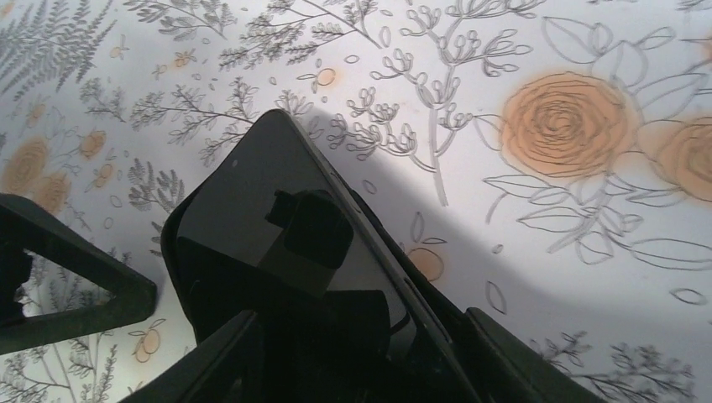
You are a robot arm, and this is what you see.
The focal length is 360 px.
**How do I reposition the tool tip sideways and up or down so it's aimed at the phone? Reply in plain English.**
Lining up the fingers on the phone means moving them 1.4 inches to the left and 1.0 inches up.

**Compute the depth of the phone in camera coordinates. Reply in plain English.**
The scene depth at the phone is 5.4 inches.

